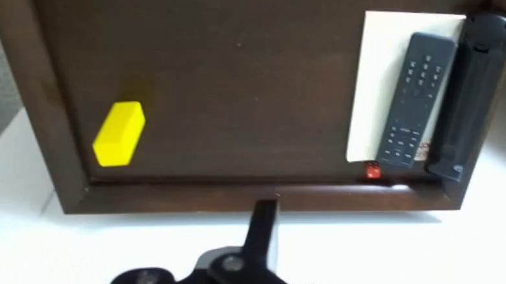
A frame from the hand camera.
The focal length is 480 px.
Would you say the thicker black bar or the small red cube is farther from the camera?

small red cube

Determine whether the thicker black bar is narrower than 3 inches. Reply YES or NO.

YES

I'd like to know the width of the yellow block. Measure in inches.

1.6

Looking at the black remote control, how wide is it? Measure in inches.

1.8

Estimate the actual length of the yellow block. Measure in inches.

3.0

